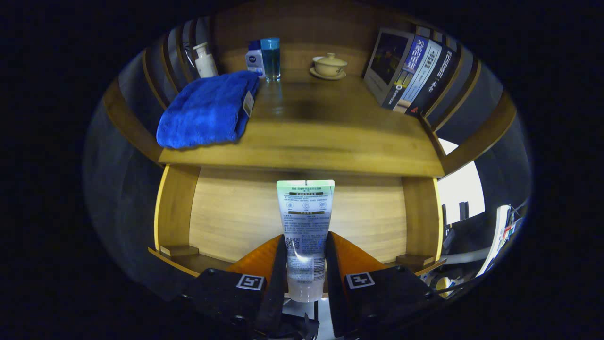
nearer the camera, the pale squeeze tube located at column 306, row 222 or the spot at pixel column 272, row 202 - The pale squeeze tube located at column 306, row 222
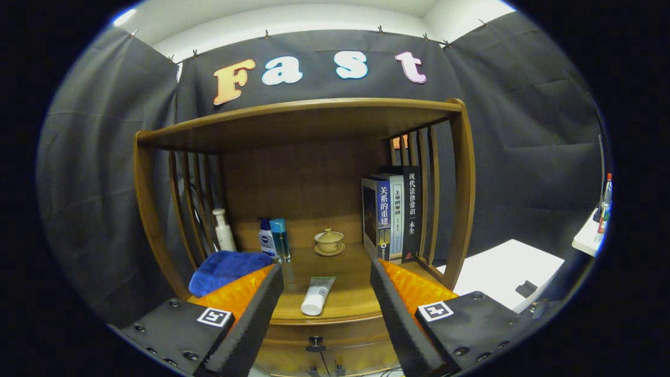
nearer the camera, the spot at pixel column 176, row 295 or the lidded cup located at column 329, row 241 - The spot at pixel column 176, row 295
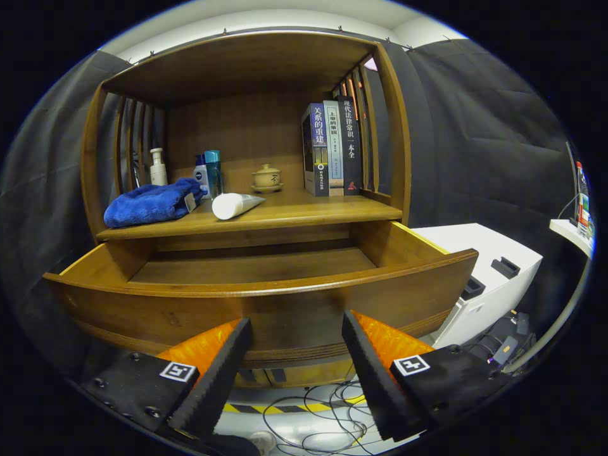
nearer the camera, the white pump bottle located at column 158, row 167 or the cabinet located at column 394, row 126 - The cabinet
